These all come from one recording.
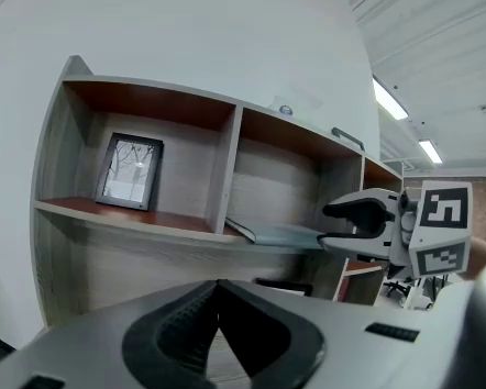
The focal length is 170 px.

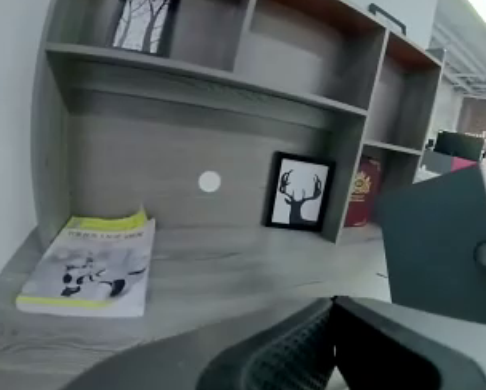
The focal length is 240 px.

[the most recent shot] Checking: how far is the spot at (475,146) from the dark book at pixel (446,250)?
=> 2.656m
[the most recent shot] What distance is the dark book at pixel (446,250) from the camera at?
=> 0.203m
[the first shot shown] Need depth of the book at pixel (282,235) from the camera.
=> 0.259m
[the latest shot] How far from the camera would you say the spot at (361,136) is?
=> 0.490m
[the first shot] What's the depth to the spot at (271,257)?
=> 0.429m
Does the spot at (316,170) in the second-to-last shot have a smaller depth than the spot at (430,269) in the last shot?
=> no
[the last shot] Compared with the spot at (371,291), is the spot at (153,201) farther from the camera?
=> yes
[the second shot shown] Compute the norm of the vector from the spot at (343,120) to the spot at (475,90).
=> 5.532m
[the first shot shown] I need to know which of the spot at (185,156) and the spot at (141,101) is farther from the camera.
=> the spot at (185,156)
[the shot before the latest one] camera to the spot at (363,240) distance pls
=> 0.195m
